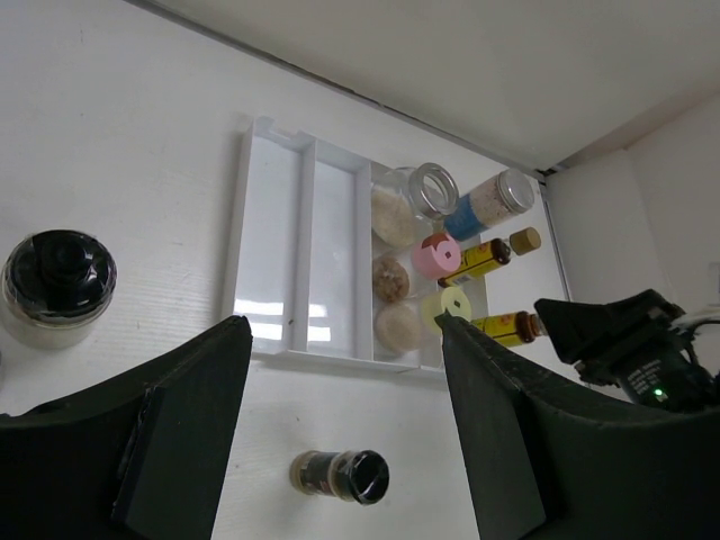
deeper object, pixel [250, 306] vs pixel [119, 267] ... Pixel [250, 306]
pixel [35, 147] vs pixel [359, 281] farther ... Pixel [359, 281]
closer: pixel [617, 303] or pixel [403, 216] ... Pixel [617, 303]
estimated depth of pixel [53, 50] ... 411 millimeters
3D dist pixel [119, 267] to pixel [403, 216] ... 327 millimeters
